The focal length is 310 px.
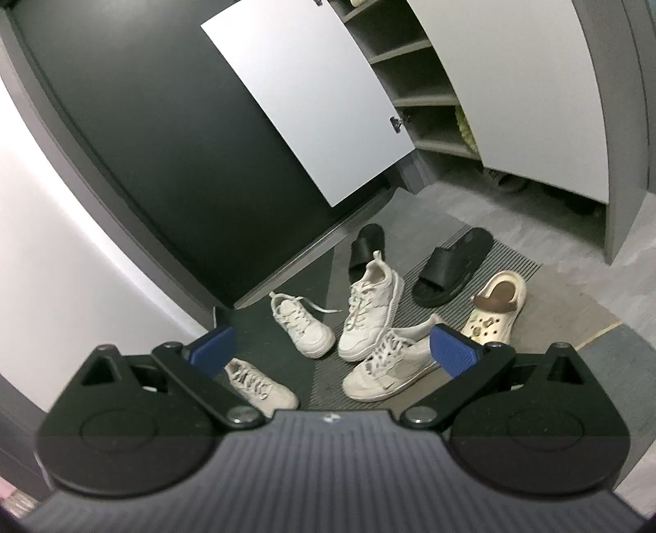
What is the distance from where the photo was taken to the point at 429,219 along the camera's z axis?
0.992 meters

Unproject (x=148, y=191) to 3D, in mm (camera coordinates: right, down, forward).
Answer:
(-707, -248, 1002)

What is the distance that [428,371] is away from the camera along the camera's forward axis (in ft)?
1.976

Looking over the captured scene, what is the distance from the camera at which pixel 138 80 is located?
816 mm

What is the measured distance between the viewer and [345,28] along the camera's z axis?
31.14 inches

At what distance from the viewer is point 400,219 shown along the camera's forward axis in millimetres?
1076

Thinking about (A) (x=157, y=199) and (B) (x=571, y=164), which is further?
(A) (x=157, y=199)

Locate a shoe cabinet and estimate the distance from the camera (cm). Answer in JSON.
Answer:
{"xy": [417, 94], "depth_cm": 85.7}

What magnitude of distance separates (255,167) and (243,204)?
152 mm

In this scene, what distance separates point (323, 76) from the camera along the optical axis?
2.790 ft

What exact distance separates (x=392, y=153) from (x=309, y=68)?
16.40 inches

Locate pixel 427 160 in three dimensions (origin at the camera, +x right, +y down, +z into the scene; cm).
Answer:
(36.6, -37.0, 109.7)

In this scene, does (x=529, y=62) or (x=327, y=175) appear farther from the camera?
(x=327, y=175)

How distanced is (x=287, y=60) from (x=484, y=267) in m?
0.831

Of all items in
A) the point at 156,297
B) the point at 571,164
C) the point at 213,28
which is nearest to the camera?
the point at 571,164

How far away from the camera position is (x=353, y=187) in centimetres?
105.0

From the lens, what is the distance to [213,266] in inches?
47.36

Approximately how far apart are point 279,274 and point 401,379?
2.604 ft
